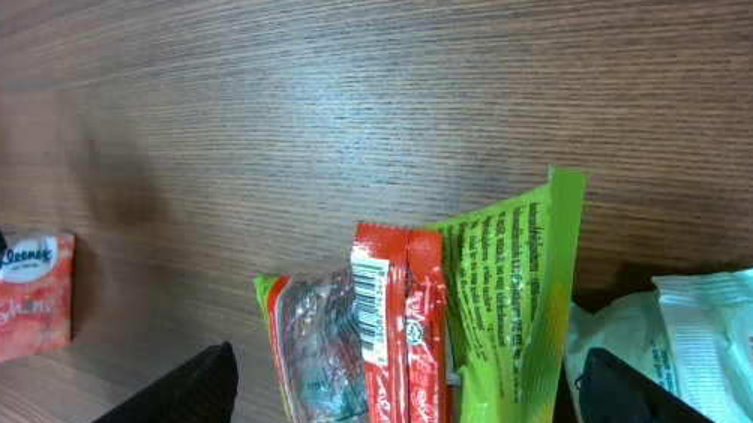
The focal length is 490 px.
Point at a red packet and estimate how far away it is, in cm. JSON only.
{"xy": [14, 300], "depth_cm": 27.7}
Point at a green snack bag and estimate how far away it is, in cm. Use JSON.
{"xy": [507, 240], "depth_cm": 12.8}
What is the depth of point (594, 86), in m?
0.16
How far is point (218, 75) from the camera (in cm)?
24.2
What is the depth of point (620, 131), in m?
0.15
